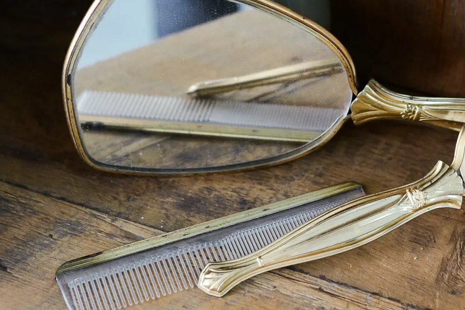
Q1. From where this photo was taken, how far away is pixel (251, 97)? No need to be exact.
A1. about 76 centimeters

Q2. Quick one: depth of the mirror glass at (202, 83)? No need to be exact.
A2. about 76 centimeters

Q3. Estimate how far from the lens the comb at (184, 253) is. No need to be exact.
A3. about 71 centimeters

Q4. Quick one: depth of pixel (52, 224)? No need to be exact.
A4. about 73 centimeters

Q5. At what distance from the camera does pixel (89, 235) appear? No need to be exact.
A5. about 73 centimeters

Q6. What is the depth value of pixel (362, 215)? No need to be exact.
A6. about 72 centimeters

